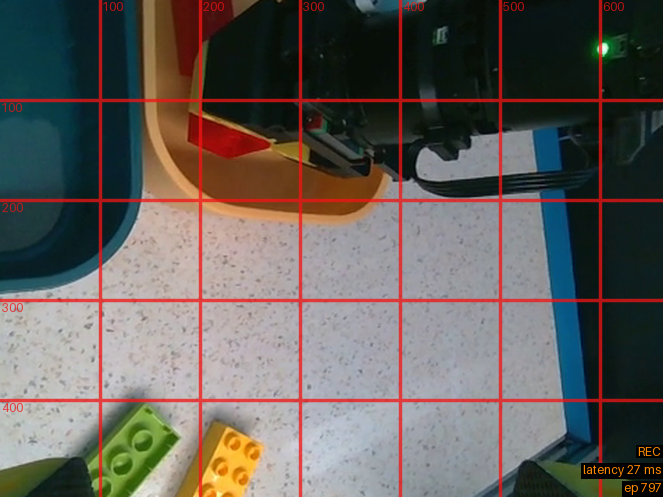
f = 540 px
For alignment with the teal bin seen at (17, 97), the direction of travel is left.
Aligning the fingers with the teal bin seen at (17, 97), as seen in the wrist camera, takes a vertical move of 0.036 metres up.
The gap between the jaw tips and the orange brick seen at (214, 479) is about 0.244 metres.
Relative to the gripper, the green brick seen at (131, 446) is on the left.
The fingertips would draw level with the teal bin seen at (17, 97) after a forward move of 0.218 metres.
